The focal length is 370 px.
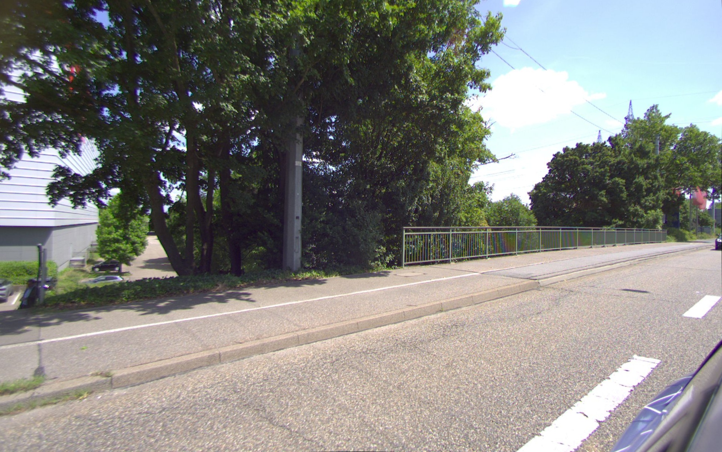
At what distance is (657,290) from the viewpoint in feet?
28.0

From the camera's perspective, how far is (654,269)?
41.7 ft

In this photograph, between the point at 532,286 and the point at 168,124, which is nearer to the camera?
the point at 168,124

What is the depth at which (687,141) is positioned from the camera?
138 feet

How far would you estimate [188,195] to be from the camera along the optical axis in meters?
10.2

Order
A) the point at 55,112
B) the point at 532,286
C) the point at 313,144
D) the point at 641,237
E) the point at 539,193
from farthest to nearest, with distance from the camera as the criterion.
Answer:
the point at 539,193, the point at 641,237, the point at 313,144, the point at 55,112, the point at 532,286

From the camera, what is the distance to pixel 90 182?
11175mm

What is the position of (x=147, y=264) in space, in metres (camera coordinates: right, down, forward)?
(-34.83, 6.87, 62.20)

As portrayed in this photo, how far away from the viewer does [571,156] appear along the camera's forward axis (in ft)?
138

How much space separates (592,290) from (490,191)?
17593 millimetres

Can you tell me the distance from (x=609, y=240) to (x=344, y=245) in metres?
21.6

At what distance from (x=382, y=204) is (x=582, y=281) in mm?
5958

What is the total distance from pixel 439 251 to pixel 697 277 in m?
7.35

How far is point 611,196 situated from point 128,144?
44.5 meters

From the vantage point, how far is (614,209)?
40.1 meters

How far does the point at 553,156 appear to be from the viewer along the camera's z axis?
45.9 meters

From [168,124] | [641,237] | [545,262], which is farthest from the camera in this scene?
[641,237]

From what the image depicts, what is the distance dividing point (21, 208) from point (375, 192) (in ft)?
148

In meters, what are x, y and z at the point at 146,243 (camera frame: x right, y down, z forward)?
(-28.80, 2.91, 51.14)

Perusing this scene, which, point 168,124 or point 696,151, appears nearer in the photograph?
point 168,124

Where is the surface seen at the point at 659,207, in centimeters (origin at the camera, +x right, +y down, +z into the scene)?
(3077, -138, 3782)

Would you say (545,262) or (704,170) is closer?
(545,262)

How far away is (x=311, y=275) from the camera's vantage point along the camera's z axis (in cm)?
946
